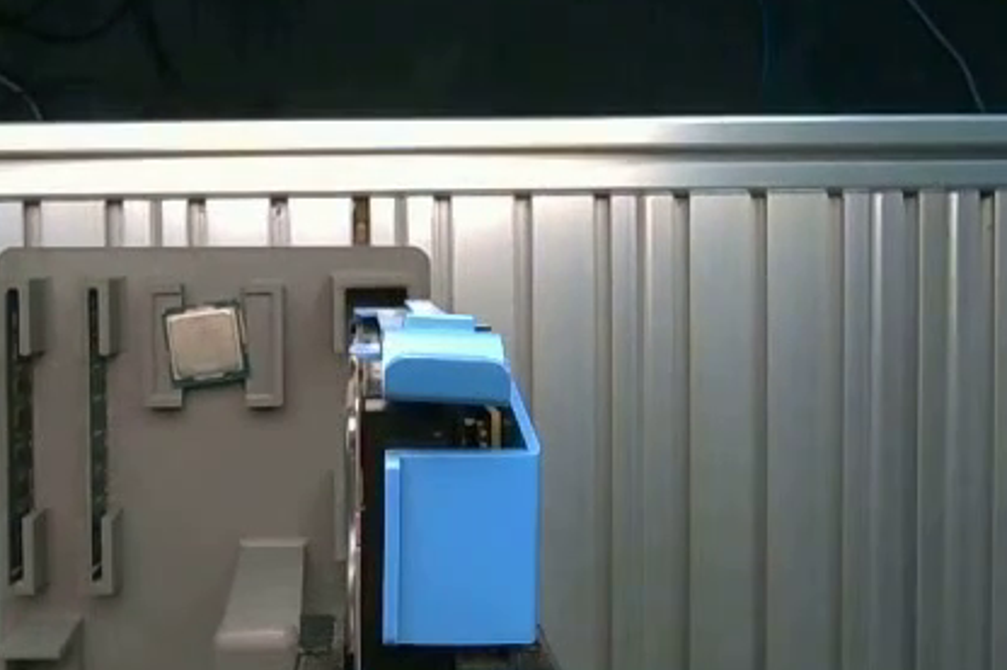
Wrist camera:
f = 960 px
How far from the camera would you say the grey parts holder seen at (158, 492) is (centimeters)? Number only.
46.1
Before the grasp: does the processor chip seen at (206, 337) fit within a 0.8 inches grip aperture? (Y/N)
N
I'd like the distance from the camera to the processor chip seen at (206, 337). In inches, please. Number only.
17.6
